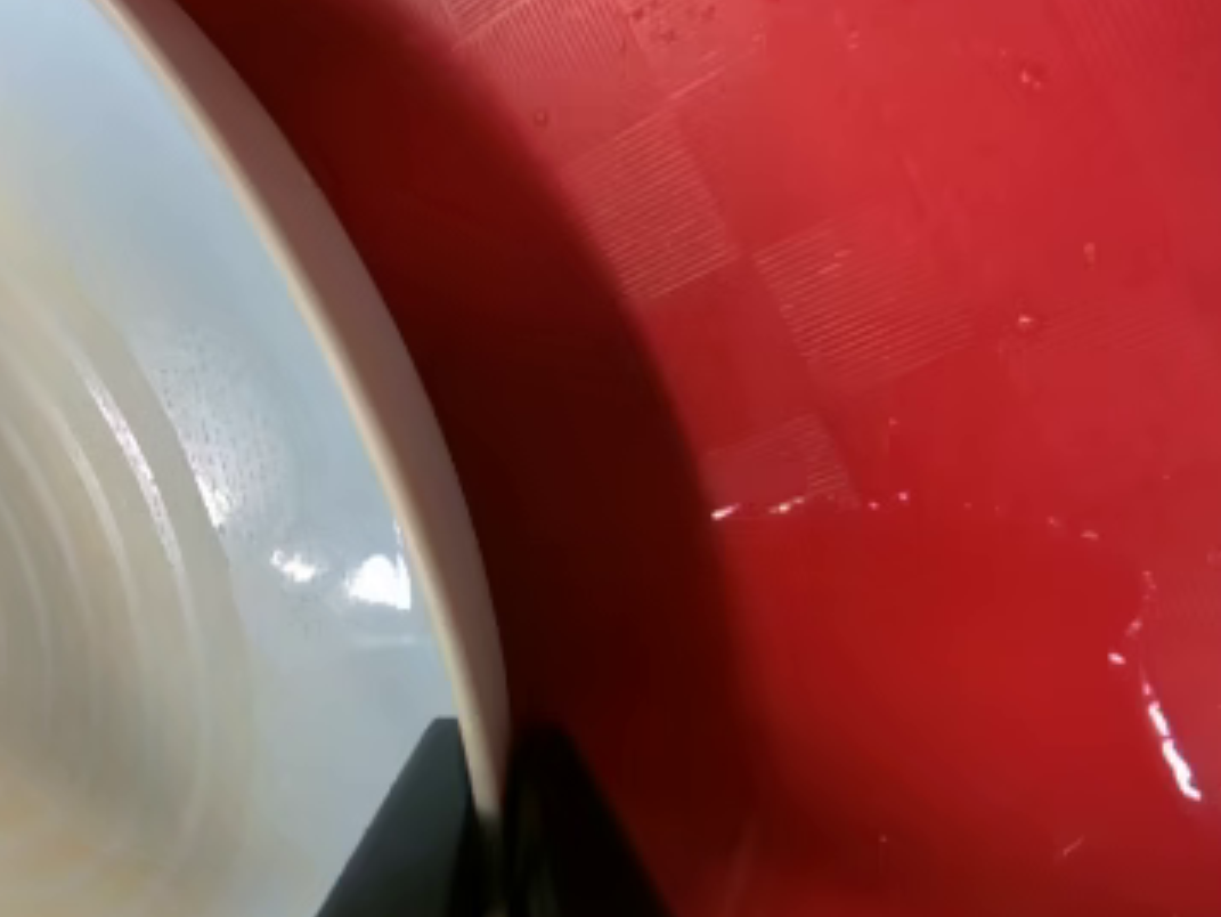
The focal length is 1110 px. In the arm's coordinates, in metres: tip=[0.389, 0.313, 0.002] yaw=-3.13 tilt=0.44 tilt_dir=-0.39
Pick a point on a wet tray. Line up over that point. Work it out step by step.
Wet tray: at (1058, 364)
Going straight down, the gripper lands at: (519, 734)
Error right in the picture ~ 0.038 m
Error up in the picture ~ 0.040 m
Picture right, in the arm's axes = (cos(yaw), sin(yaw)) = (cos(-3.13), sin(-3.13)) = (-1.000, -0.012)
Picture up, in the arm's axes = (-sin(yaw), cos(yaw)) = (0.012, -1.000)
Move = error right * picture right + error up * picture up = 0.038 * (-1.000, -0.012) + 0.040 * (0.012, -1.000) = (-0.038, -0.040) m
Target = tip + move = (0.389, 0.313) + (-0.038, -0.040) = (0.351, 0.273) m
Length of the move = sqrt((-0.038)**2 + (-0.040)**2) = 0.055 m
Lined up before the move (within 0.02 m)? 0.055 >= 0.02, so no
